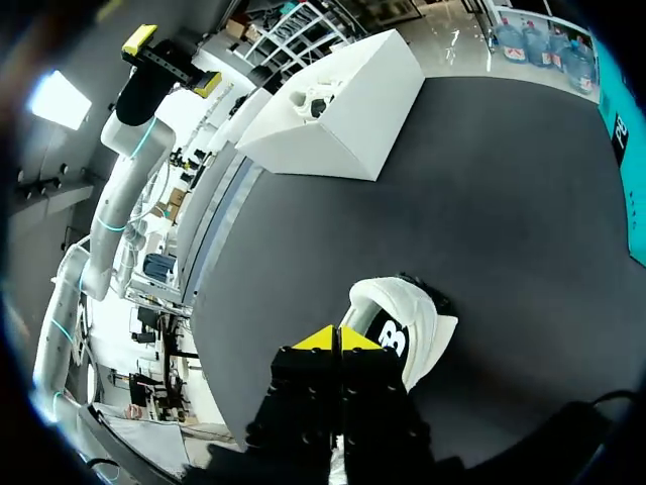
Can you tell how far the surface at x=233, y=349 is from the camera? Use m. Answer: The depth is 0.422 m.
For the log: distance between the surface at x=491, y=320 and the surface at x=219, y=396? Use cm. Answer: Roughly 63.9 cm in a straight line.
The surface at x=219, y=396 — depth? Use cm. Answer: I'd estimate 41.2 cm.
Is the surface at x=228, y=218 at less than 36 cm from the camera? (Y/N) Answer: N
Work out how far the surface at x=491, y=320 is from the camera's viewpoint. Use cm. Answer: The surface at x=491, y=320 sits about 16.4 cm away.
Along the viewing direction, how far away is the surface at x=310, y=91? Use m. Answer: It's about 0.397 m away.
